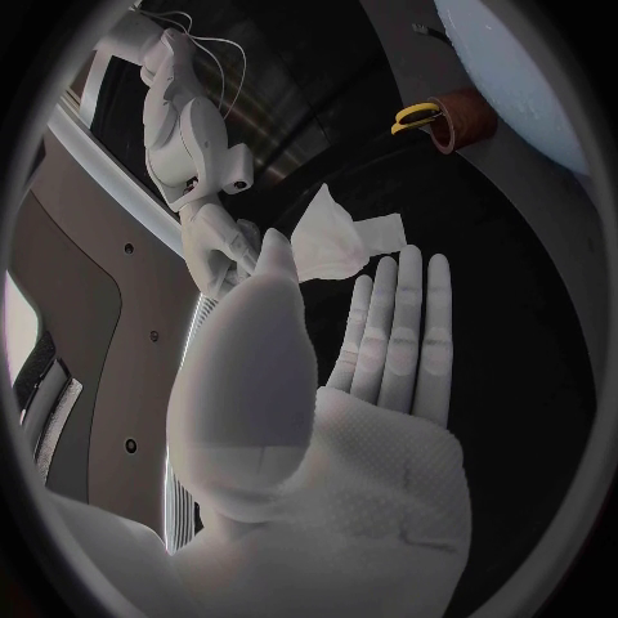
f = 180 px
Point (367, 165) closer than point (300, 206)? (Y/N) Y
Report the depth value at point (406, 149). 67 cm
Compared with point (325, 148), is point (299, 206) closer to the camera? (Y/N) N
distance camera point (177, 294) 112 cm
